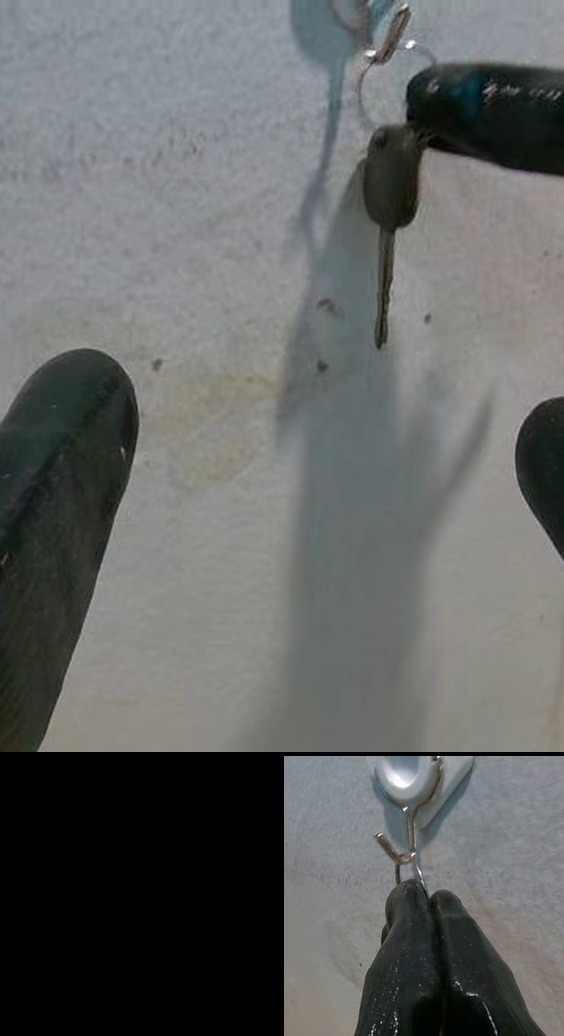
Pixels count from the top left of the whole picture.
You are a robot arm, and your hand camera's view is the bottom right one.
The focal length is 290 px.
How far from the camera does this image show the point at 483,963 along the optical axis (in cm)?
6.4

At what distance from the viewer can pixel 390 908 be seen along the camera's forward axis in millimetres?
100

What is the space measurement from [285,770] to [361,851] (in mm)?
86

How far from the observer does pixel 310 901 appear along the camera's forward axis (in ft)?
0.798

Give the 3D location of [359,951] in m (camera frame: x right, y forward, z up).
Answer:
(-0.051, 0.220, -0.044)

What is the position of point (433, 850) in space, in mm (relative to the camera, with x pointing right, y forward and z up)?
(4, 131, 21)

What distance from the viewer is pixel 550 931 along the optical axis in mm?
109

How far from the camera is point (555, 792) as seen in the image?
0.089 metres

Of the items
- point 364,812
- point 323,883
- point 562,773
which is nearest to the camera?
point 562,773

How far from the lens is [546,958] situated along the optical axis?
11.5cm

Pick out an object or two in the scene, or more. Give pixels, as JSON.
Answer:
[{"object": "key ring", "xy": [417, 874]}, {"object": "wire hook", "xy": [403, 859]}]

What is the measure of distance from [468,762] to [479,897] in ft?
0.177

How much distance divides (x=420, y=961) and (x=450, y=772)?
75mm

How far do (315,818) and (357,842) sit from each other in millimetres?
43

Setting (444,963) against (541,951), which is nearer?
(444,963)

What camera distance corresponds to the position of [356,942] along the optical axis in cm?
21.6

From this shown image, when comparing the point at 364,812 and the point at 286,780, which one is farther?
the point at 286,780

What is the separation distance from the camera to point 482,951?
69mm
